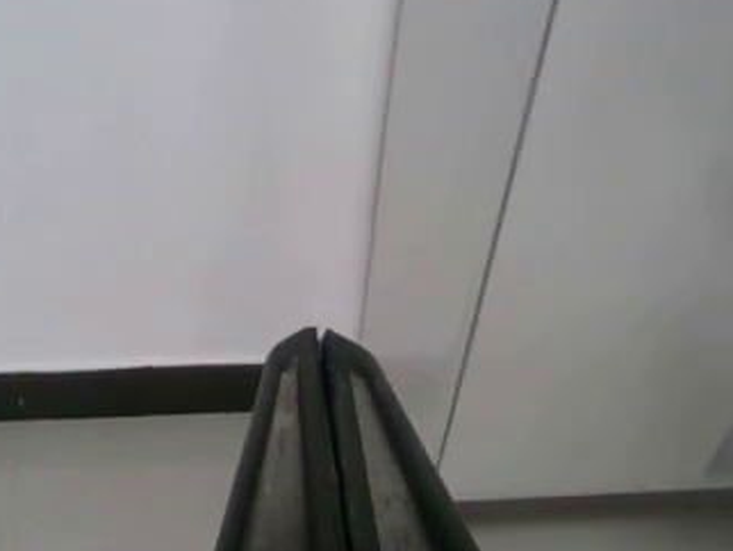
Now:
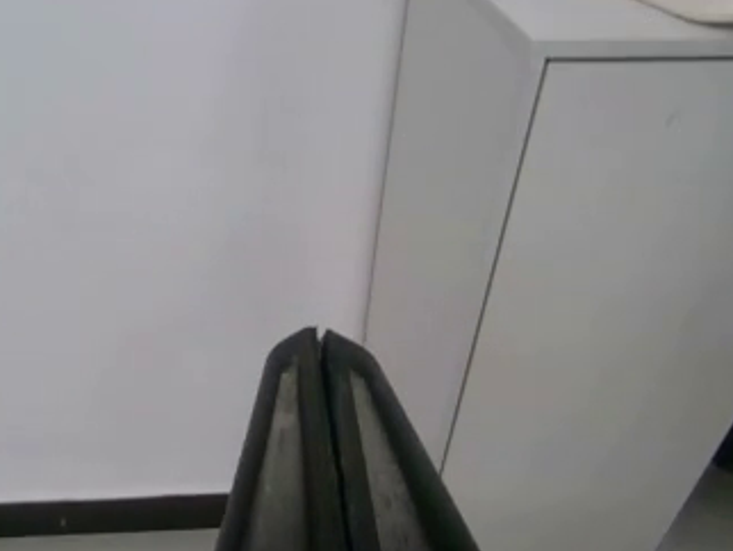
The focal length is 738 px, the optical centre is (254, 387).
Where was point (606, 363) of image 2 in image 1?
[727, 10]
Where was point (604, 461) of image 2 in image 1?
[710, 201]
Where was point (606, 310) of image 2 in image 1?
out of view
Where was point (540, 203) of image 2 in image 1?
out of view
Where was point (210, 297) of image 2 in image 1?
[188, 77]
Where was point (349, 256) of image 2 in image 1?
[359, 20]
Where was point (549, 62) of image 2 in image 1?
out of view
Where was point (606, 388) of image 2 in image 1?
[723, 61]
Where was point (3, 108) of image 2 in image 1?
out of view
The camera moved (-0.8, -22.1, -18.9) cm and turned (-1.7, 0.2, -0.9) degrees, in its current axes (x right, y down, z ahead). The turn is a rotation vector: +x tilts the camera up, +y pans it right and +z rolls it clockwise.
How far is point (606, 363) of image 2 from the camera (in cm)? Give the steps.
In image 1: (727, 10)
Lens distortion: too large to triangulate
Estimated depth ~ 62.9 cm
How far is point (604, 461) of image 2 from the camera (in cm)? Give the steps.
In image 1: (710, 201)
Lens distortion: too large to triangulate
Estimated depth ~ 72.2 cm
